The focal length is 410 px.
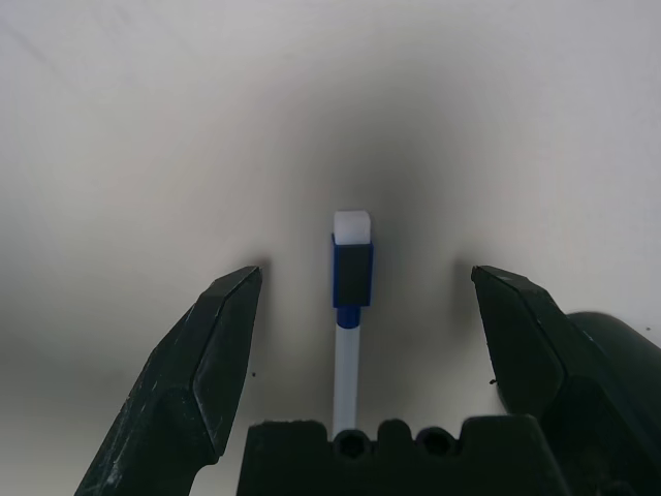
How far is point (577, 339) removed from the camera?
0.085 meters

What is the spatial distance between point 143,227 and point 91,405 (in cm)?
8.4

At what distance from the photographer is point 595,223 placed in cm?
14.7

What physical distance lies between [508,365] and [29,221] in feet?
0.475

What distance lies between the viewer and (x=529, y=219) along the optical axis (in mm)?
144

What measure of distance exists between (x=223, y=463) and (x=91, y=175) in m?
0.137

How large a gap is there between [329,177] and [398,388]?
0.322ft

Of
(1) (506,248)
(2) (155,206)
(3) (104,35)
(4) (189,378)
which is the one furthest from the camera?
(1) (506,248)

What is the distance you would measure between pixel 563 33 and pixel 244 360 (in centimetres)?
13.0

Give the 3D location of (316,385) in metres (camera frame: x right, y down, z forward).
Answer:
(-0.003, 0.057, 0.170)

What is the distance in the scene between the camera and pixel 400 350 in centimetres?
16.6

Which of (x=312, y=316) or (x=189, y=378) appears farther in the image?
(x=312, y=316)

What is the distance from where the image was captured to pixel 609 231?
150 mm

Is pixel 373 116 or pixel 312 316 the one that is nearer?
pixel 373 116

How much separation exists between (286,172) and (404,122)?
0.129ft

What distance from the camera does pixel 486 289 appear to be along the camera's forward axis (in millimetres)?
116

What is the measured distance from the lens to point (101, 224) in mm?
129

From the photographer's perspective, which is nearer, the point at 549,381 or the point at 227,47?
the point at 549,381

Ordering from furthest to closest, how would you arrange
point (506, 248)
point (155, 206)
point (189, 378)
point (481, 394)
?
point (481, 394) > point (506, 248) > point (155, 206) > point (189, 378)

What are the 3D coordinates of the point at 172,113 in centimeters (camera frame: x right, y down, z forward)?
(-4.3, -3.9, 11.7)

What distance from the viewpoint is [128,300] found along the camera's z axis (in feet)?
0.468

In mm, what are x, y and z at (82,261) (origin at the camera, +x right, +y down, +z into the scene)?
(-80, 4, 134)

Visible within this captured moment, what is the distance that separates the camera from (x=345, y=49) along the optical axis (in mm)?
114
